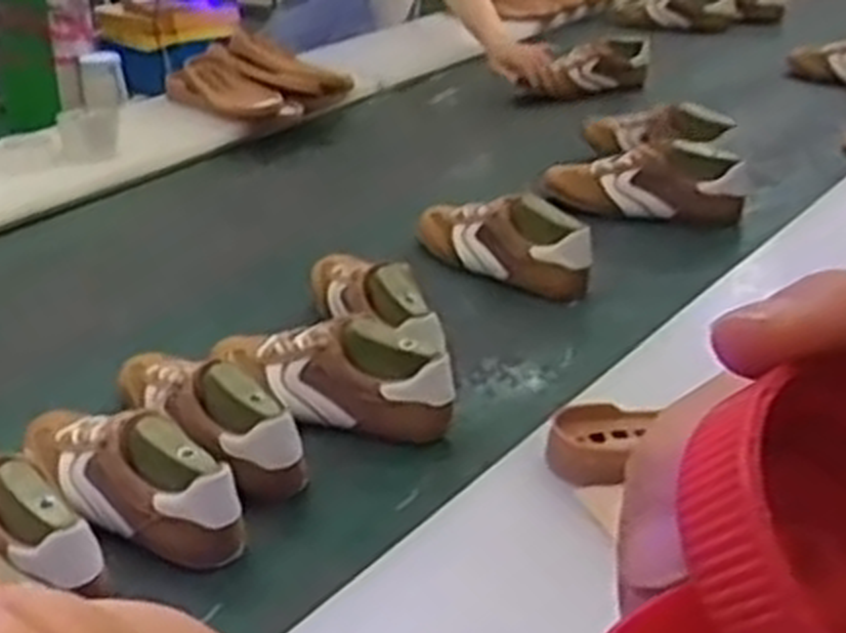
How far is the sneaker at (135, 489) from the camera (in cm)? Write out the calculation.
Opposite edges: (26, 427), (245, 536)
Actual size parallel to the image plane ≈ 20.6 cm
Size in pixels = √((245 − 26)² + (536 − 427)²) = 245 px
Focal length ≈ 1120 px
Depth = focal length × actual size ÷ size in pixels = 1120 × 20.6 ÷ 245 = 94.2 cm
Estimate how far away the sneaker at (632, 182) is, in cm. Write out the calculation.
Opposite edges: (543, 172), (749, 188)
Actual size parallel to the image plane ≈ 28.0 cm
Size in pixels = √((749 − 543)² + (188 − 172)²) = 207 px
Depth = focal length × actual size ÷ size in pixels = 1120 × 28.0 ÷ 207 = 151.5 cm
